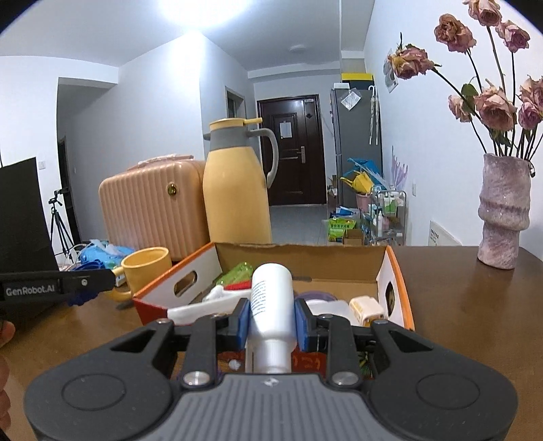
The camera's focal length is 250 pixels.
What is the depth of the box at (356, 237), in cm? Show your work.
Physical size ≈ 19.3 cm
Edges: (342, 237), (364, 237)
Size in pixels = 364 - 342 = 22 px
Depth = focal length · physical size / size in pixels = 250 · 19.3 / 22 = 219.3 cm
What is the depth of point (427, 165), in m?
1.292
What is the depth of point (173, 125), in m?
2.551
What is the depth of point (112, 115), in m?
2.663
